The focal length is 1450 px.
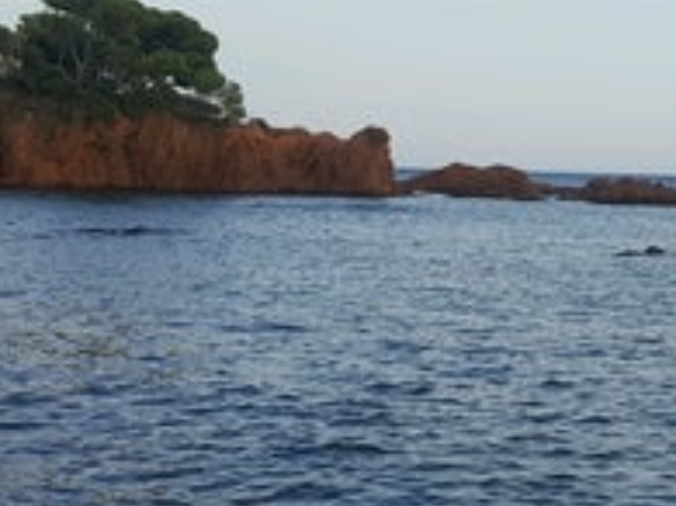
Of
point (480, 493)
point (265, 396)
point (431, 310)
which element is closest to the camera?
point (480, 493)

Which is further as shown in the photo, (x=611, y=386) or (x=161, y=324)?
(x=161, y=324)

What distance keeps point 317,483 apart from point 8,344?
1823cm

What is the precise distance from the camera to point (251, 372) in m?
35.6

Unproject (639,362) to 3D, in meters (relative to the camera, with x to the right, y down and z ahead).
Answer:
(8.03, 2.92, 37.98)

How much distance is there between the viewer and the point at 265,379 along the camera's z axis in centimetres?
3445

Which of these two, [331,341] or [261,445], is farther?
[331,341]

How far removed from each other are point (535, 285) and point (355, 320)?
1772cm

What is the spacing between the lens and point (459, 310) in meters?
52.0

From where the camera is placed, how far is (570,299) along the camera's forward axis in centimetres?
5675

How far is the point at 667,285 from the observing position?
6441cm

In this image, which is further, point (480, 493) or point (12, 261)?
point (12, 261)

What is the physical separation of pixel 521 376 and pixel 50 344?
12.5 metres

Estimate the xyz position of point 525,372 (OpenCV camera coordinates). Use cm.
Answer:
(466, 299, 3590)

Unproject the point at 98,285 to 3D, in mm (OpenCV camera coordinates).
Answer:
(-8793, 1277, 57079)

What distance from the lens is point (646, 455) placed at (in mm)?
24982

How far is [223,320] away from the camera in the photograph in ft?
153

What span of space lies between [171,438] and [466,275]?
140 ft

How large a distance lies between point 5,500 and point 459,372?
15827mm

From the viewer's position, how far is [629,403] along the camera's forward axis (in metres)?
30.9

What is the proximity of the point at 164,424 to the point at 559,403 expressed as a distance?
834 cm

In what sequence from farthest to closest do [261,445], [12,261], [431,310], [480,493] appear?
[12,261] > [431,310] > [261,445] > [480,493]

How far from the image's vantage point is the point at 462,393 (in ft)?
106
